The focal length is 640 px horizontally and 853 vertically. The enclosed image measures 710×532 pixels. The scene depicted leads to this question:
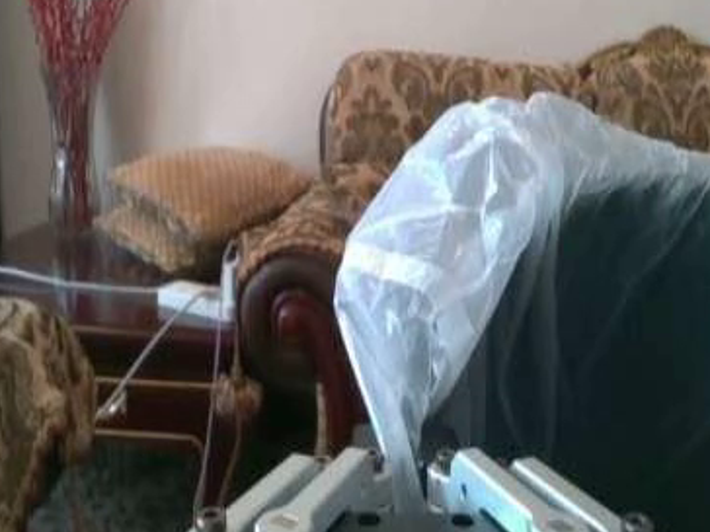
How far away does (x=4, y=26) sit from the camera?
6.850 feet

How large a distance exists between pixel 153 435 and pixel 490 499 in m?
1.323

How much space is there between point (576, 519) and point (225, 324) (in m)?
1.221

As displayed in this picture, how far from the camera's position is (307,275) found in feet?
4.027

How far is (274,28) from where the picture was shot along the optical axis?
80.49 inches

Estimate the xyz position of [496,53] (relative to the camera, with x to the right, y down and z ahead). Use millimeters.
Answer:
(456, -518, 2019)

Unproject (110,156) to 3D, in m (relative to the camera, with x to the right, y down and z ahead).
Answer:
(-0.825, -0.279, 2.136)

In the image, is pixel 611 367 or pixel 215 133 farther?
pixel 215 133

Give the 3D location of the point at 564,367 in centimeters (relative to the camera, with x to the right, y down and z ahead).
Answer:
(7.8, 2.8, 23.4)

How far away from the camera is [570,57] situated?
6.608 ft

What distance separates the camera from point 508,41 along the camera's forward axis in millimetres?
2014

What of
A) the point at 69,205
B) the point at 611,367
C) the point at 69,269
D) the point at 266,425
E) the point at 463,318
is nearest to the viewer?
the point at 463,318

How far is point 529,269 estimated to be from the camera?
20.2 centimetres

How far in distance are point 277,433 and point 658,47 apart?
1410mm

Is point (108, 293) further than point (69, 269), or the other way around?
point (69, 269)

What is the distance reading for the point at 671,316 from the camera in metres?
0.241

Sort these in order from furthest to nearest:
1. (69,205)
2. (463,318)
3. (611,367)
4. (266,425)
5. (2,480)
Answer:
1. (69,205)
2. (266,425)
3. (2,480)
4. (611,367)
5. (463,318)

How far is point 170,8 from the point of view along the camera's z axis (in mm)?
2052

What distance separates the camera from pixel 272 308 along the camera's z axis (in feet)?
4.054

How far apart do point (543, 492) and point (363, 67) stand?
1704 mm

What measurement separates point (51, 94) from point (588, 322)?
1.990 meters

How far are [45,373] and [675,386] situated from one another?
0.765 metres
